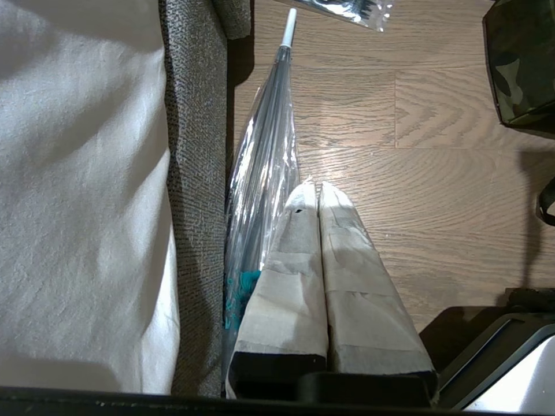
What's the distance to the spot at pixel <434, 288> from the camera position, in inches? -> The camera is 22.8 in from the spot at pixel <434, 288>.
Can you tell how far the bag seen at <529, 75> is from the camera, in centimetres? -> Roughly 51.2 cm.
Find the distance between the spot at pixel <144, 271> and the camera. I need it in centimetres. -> I'd say 23.0 cm.
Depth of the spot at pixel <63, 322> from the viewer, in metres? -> About 0.169 m from the camera.
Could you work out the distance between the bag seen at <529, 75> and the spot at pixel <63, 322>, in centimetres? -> I'd say 60.2 cm.
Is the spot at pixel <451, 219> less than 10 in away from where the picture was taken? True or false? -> False.
